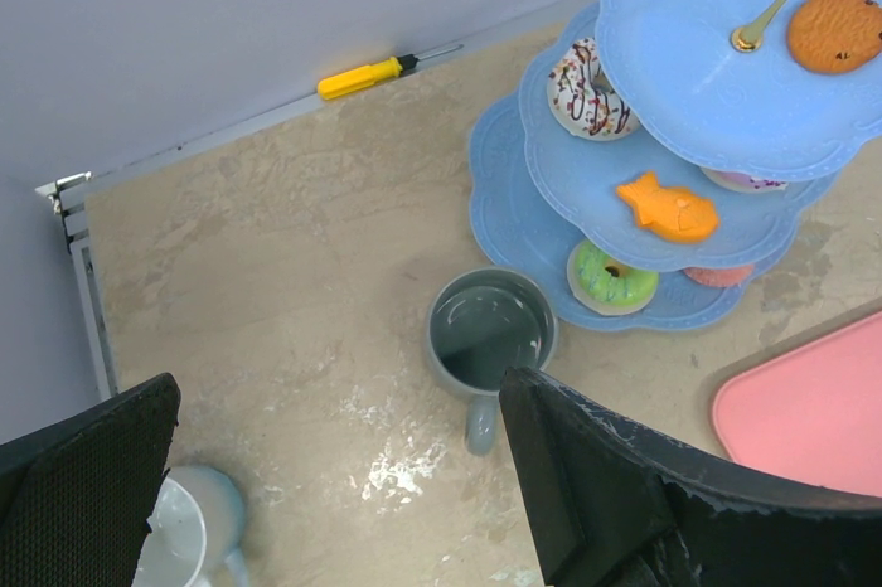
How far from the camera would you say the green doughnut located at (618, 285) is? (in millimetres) 410 mm.
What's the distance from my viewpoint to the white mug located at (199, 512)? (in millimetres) 371 mm.
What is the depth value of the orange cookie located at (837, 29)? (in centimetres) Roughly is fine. 26 cm.
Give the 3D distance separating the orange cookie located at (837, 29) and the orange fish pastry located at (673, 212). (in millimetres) 118 mm.
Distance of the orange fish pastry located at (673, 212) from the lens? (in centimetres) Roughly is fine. 34 cm.
